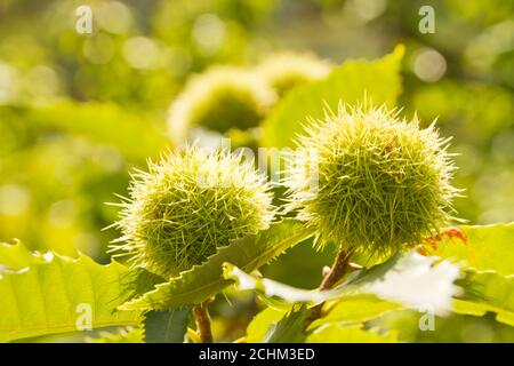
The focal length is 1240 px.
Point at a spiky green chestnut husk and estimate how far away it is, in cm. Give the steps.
Location: (372, 181)
Endpoints: (292, 169), (457, 195)
Span in pixels = sqrt((457 - 292)^2 + (195 - 169)^2) = 167 px
Actual span ≈ 6.2 cm
Distance = focal length * actual span / span in pixels = 1240 * 6.2 / 167 = 46.0 cm
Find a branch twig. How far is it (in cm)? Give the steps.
Location: (331, 279)
Endpoints: (306, 325), (350, 251)
Span in pixels = sqrt((350 - 306)^2 + (325 - 251)^2) = 86 px
Actual span ≈ 3.2 cm
Distance = focal length * actual span / span in pixels = 1240 * 3.2 / 86 = 46.1 cm
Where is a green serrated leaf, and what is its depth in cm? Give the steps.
Location: (377, 279)
Endpoints: (226, 277), (457, 277)
Span in pixels = 457 - 226 = 231 px
Actual span ≈ 7.3 cm
Distance = focal length * actual span / span in pixels = 1240 * 7.3 / 231 = 39.2 cm
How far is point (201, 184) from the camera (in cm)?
47.6
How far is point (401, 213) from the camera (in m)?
0.46
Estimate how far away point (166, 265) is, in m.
0.47
